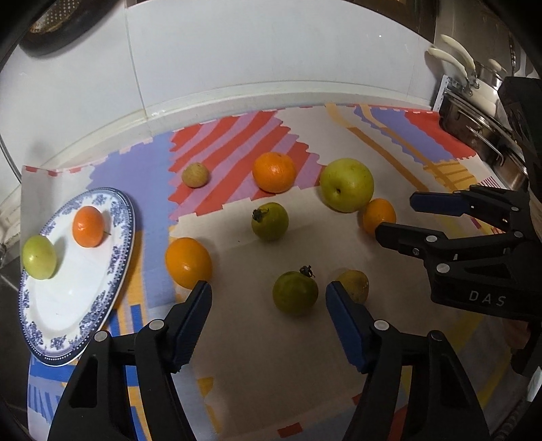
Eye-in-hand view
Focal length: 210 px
How far back from the point at x=213, y=249 is the point at x=229, y=147 along the optical axis, in mm?
=> 97 mm
Estimate the camera's range to the patterned mat at pixel x=389, y=135. Use mm. If it isn't there, say 'None'.
=> 305 mm
Give the pixel coordinates of the blue-rimmed plate. If it isn't there, say 'None'.
=> x=117, y=267
is there a green stemmed fruit here
Yes or no?
=> yes
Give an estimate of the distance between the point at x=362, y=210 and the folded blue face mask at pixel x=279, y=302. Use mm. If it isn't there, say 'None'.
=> None
Does the photo show a small yellowish fruit? Yes or no?
=> yes
